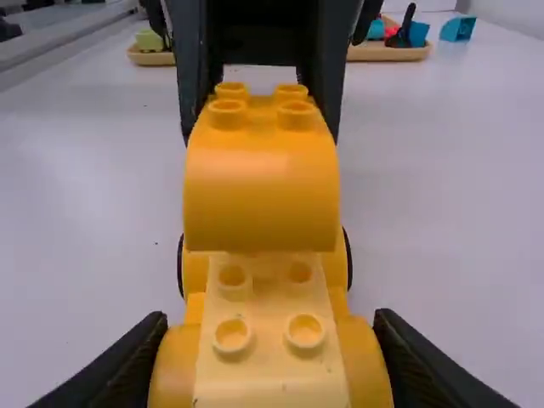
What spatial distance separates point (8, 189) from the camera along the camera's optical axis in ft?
0.650

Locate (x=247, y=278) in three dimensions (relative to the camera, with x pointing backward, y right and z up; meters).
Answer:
(-0.088, -0.007, -0.019)

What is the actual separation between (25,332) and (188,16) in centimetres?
12.4

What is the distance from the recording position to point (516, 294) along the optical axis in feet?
0.427

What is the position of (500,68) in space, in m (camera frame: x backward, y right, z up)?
(-0.370, 0.255, 0.157)

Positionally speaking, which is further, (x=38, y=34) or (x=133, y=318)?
(x=38, y=34)

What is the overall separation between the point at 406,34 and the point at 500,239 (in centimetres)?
34.1

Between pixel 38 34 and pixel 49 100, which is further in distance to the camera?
pixel 38 34

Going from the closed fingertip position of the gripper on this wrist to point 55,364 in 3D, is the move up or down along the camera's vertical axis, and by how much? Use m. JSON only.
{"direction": "down", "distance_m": 0.018}

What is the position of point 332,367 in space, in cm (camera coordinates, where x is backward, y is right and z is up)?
(-7.1, 1.3, -3.4)

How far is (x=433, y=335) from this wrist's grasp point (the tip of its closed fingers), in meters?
0.061

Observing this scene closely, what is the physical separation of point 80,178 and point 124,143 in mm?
48

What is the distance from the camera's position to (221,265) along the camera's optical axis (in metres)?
0.092

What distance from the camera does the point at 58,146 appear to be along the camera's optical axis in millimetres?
241

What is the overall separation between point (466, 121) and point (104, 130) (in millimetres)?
286

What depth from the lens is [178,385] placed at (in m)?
0.066

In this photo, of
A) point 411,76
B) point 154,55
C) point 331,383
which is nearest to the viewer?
point 331,383

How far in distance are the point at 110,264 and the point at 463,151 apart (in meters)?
0.222

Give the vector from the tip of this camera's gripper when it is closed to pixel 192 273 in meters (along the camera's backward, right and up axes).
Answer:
(-0.016, -0.027, 0.013)

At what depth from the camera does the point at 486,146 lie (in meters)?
0.226

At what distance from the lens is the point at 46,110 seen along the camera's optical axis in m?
0.298

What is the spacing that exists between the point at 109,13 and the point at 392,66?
0.490m

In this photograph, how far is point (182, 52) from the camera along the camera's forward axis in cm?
9.1

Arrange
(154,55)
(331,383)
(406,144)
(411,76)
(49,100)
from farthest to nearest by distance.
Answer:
(154,55), (411,76), (49,100), (406,144), (331,383)

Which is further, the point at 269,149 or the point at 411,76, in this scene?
the point at 411,76

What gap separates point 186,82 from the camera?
9.1cm

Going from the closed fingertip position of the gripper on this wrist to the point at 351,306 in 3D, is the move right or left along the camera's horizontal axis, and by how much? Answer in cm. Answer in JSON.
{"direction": "right", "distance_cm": 2.9}
